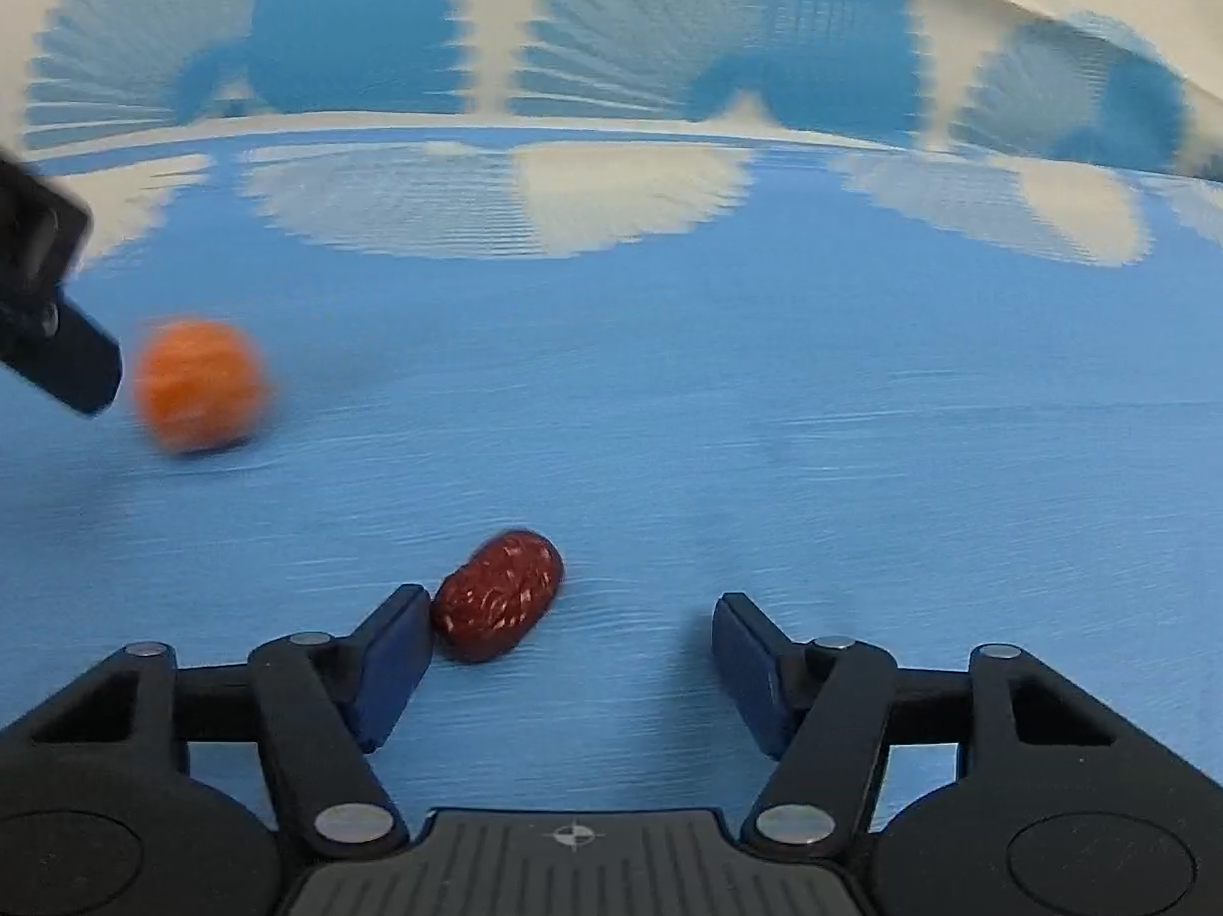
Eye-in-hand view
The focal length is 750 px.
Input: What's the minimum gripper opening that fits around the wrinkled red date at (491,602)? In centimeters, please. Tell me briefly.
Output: Maybe 1.9 centimeters.
